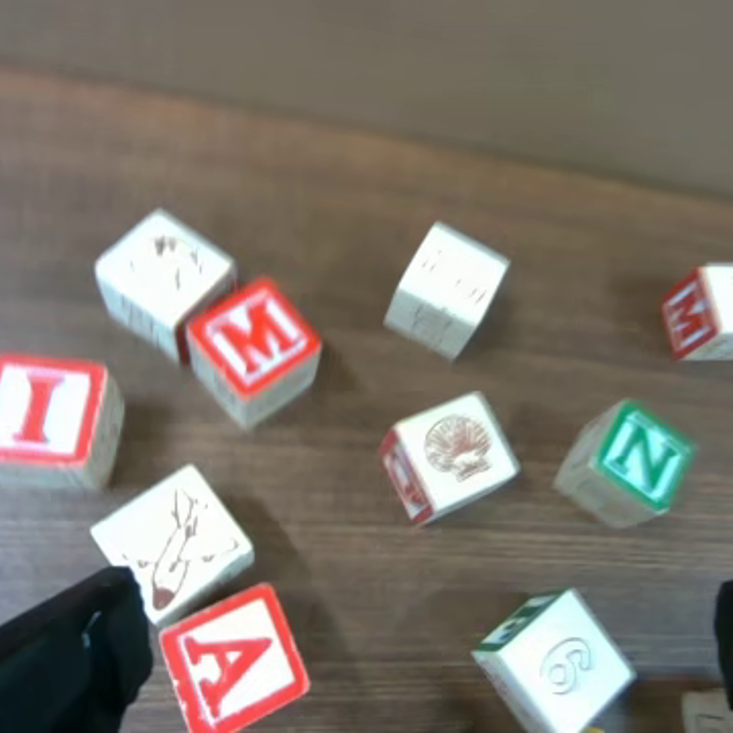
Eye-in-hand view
Question: Quick check: width of the red shell drawing seen at (457, 440) in millimeters? Return JSON.
Answer: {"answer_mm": 20}

Question: How far away does the red shell drawing seen at (457, 440) sit from the point where this was shot in millimeters? Return JSON.
Answer: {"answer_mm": 206}

Question: What distance separates the pale cube seen at (552, 662) from the camera in millimeters? Return JSON.
Answer: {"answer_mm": 189}

Question: Could you tell me how far apart the red-A cube seen at (235, 664) and the pale cube seen at (552, 662) really are in millimeters? Return JSON.
Answer: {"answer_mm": 88}

